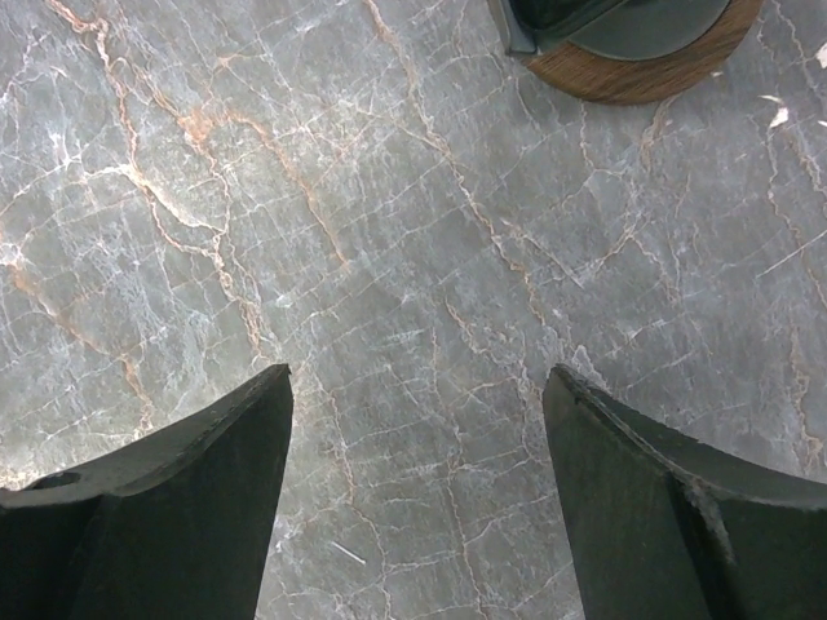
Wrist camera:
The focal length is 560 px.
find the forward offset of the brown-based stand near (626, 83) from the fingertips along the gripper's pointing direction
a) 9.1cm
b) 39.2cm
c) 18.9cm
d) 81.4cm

a

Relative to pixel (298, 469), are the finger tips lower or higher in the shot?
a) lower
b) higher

b

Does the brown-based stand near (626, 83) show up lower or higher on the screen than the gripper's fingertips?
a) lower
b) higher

b

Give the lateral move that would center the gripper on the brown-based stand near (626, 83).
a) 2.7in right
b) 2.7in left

a

